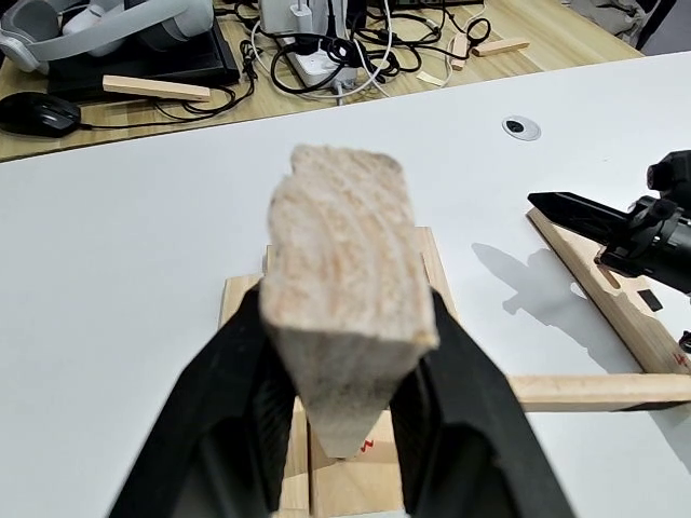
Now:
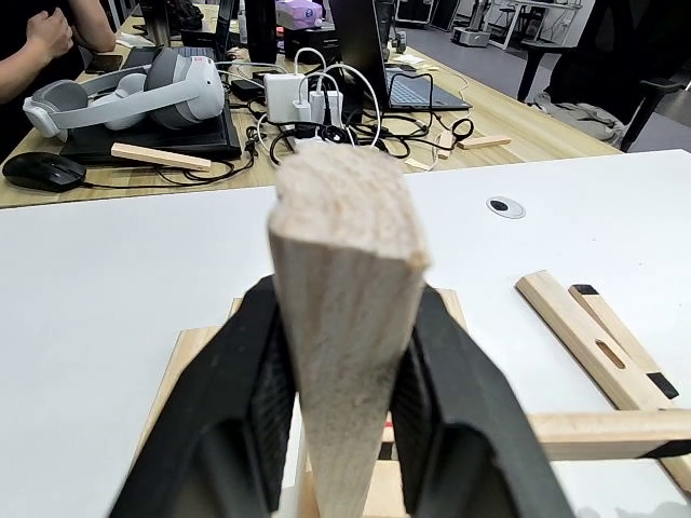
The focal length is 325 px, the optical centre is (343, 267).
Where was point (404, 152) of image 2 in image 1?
[415, 64]
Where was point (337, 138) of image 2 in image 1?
[343, 53]
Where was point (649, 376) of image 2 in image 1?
[640, 293]
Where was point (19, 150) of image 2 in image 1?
[3, 91]
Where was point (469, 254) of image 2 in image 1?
[484, 184]
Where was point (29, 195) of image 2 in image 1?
[28, 143]
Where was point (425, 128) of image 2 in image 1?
[437, 31]
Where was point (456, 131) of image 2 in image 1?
[471, 33]
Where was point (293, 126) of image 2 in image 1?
[293, 40]
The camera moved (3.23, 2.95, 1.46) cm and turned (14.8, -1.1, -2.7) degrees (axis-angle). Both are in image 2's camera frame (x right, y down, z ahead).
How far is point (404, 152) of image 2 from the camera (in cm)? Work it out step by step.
In image 1: (415, 64)
Lens distortion: small
With the camera's turn undone = (415, 64) rotated by (-14.8, 1.1, 2.7) degrees = (420, 169)
Shift in y = 169 - 152 = 17 px
Pixels from centre = 169 - 267 = -98 px
Depth = (focal length * move down - pixels from centre * move ahead) / shift = (325 * 2.95 - (-98) * 1.46) / 17 = (958.75 - (-143.08)) / 17 = 1101.83 / 17 = 64.8 cm
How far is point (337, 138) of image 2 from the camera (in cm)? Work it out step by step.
In image 1: (343, 53)
Lens distortion: small
With the camera's turn undone = (343, 53) rotated by (-14.8, 1.1, 2.7) degrees = (356, 158)
Shift in y = 158 - 138 = 20 px
Pixels from centre = 158 - 267 = -109 px
Depth = (focal length * move down - pixels from centre * move ahead) / shift = (325 * 2.95 - (-109) * 1.46) / 20 = (958.75 - (-159.14)) / 20 = 1117.89 / 20 = 55.9 cm
